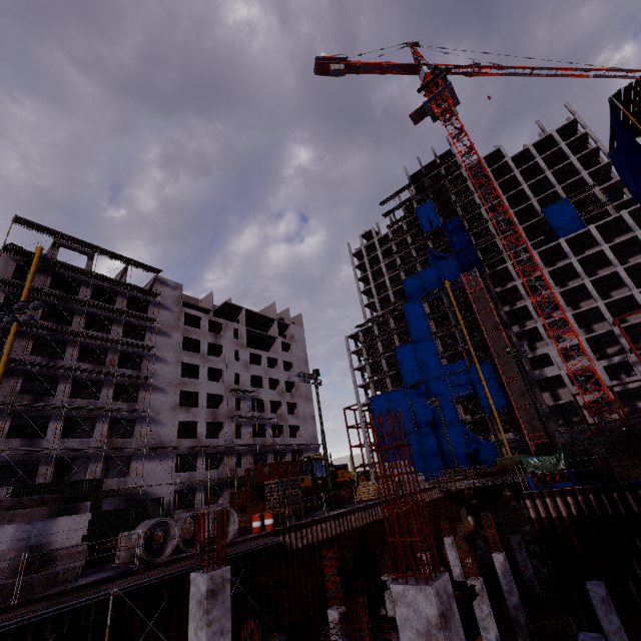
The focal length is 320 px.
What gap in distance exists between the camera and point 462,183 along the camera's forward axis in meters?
70.4

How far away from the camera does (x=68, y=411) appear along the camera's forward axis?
3281cm

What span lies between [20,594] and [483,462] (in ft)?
175

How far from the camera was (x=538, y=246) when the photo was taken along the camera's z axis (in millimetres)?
60156

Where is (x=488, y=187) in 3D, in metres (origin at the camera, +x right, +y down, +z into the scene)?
(26.68, -21.10, 50.97)

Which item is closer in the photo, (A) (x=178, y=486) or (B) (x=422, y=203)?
(A) (x=178, y=486)

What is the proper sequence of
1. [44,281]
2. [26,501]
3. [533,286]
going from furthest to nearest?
[533,286], [44,281], [26,501]

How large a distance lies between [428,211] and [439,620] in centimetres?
7757

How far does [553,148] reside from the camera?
64.4 m

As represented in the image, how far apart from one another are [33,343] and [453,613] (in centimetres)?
4597

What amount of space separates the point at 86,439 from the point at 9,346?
11.5 meters

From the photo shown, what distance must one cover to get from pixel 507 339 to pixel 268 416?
40.6 m

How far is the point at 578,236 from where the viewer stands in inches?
2046

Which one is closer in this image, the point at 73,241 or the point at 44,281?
the point at 44,281

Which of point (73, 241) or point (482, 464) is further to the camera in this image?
point (482, 464)

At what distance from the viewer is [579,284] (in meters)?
49.4

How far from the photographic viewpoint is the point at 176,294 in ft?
159

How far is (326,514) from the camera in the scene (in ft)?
75.4

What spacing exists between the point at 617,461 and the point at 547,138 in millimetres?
61255

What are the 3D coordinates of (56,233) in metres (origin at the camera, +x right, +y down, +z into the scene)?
(-31.14, -10.22, 37.81)

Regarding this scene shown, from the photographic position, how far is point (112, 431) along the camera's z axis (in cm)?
4212

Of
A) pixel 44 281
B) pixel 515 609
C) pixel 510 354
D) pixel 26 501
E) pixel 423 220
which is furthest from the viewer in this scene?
pixel 423 220

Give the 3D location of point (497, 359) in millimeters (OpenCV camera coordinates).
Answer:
(28095, 6128, 50938)
